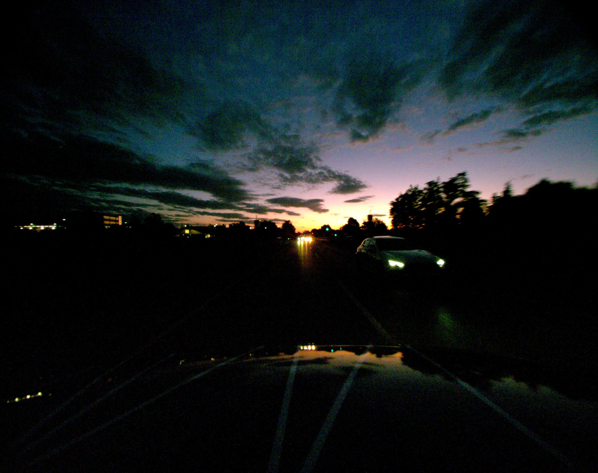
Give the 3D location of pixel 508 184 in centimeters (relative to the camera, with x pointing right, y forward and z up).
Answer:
(2888, 2913, 756)

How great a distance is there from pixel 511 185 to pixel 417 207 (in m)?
12.6

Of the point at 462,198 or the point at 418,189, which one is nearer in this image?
the point at 462,198

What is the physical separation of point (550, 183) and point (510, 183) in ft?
17.8

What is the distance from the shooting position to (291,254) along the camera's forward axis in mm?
19741

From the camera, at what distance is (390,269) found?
7.52 metres

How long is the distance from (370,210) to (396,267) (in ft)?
46.0

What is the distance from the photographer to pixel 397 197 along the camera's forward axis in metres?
41.2

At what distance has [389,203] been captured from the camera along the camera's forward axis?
4321 centimetres

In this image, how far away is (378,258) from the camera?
309 inches

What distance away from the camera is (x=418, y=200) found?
124 ft

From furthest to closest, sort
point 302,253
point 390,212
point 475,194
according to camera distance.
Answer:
point 390,212, point 475,194, point 302,253

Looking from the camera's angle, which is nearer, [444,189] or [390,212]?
[444,189]

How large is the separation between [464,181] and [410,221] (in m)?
11.1

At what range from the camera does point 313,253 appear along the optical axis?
2059cm

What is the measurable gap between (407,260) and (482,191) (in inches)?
1189

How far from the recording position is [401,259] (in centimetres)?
756

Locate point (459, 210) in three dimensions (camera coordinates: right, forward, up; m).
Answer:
(25.94, 34.26, 4.64)

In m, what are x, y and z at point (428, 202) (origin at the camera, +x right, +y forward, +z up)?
(20.26, 33.08, 5.67)

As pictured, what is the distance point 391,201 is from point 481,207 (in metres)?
18.6

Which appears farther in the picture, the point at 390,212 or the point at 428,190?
the point at 390,212

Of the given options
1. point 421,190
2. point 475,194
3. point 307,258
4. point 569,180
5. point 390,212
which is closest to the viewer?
point 307,258

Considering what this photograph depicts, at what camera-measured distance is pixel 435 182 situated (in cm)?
3153
